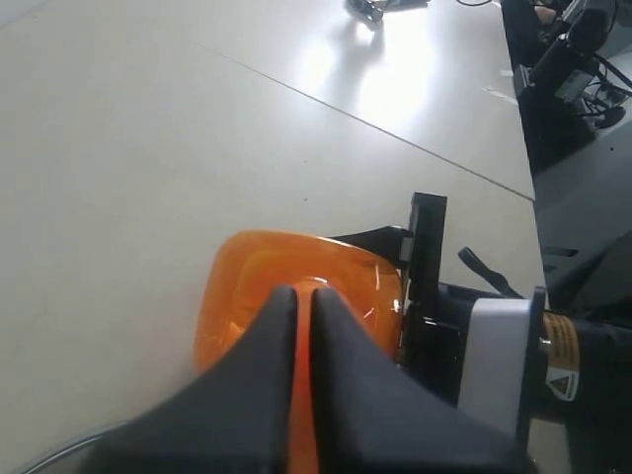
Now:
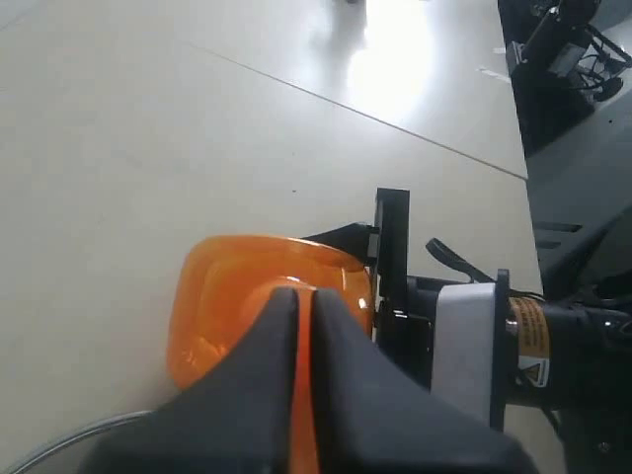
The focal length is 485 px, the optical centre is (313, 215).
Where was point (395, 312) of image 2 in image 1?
[425, 318]
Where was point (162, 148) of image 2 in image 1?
[176, 149]
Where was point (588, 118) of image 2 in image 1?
[589, 145]
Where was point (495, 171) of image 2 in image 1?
[504, 189]
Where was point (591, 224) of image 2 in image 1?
[590, 249]
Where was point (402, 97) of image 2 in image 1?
[413, 112]
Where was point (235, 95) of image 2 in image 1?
[249, 101]
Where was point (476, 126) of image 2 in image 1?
[485, 145]
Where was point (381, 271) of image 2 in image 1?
[412, 275]
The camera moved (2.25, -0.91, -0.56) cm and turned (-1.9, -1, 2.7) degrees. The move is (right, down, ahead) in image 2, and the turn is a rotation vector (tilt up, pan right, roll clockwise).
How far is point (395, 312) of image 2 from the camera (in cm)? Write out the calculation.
Same point in image 1: (425, 318)
Lens distortion: small
Without the rotation = (425, 318) rotated by (1.9, 1, -2.7) degrees = (438, 296)
Shift in x = 438 - 395 = 43 px
Pixels from centre = 438 - 313 = 125 px
Depth = (focal length · move right - pixels from centre · move ahead) / shift = (485 · 2.25 - 125 · (-0.56)) / 43 = (1091.25 - (-70)) / 43 = 1161.25 / 43 = 27.0 cm
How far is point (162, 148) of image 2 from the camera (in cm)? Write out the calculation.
Same point in image 1: (176, 149)
Lens distortion: small
Without the rotation = (176, 149) rotated by (1.9, 1, -2.7) degrees = (181, 139)
Shift in x = 181 - 162 = 19 px
Pixels from centre = 181 - 313 = -132 px
Depth = (focal length · move right - pixels from centre · move ahead) / shift = (485 · 2.25 - (-132) · (-0.56)) / 19 = (1091.25 - 73.92) / 19 = 1017.33 / 19 = 53.5 cm
